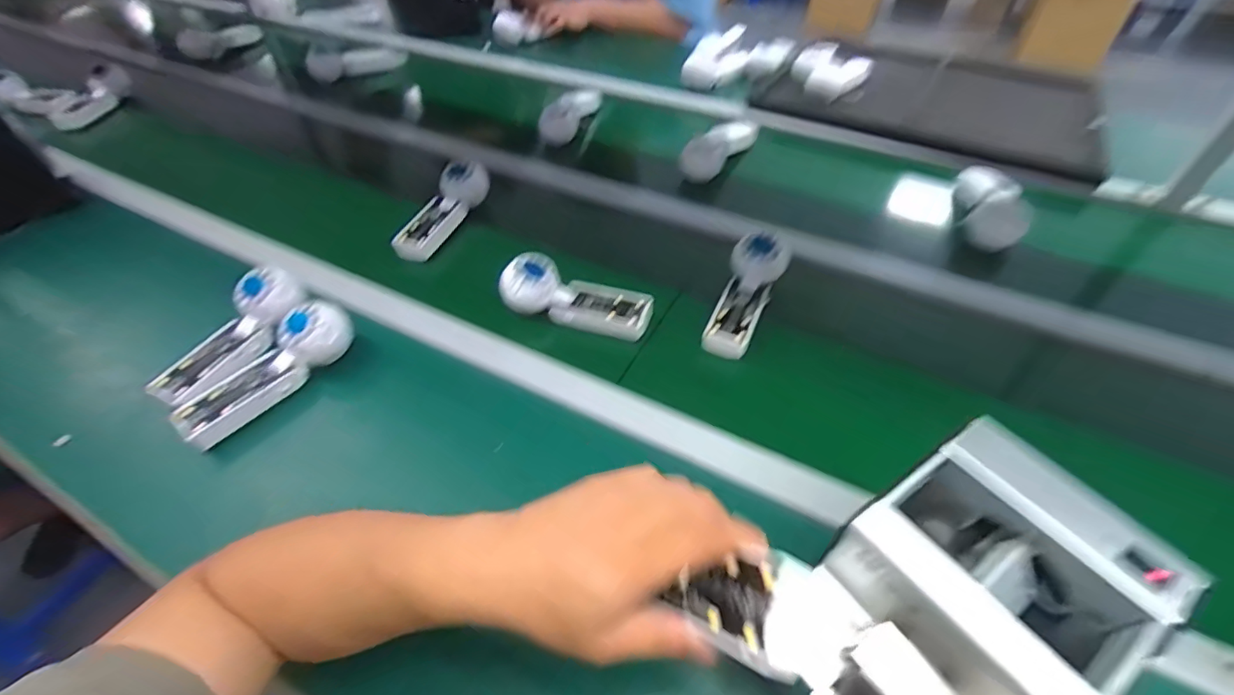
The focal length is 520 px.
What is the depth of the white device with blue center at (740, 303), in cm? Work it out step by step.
Endpoints: (772, 233), (712, 354)
Physical size ≈ 15.3 cm
Apparent size = √((772 - 712)² + (354 - 233)²) = 135 px
Distance = focal length · physical size / apparent size = 520 · 15.3 / 135 = 58.9 cm
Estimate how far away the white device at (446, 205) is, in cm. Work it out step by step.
Endpoints: (478, 163), (408, 261)
Physical size ≈ 16.5 cm
Apparent size = √((478 - 408)² + (261 - 163)²) = 120 px
Distance = focal length · physical size / apparent size = 520 · 16.5 / 120 = 71.5 cm
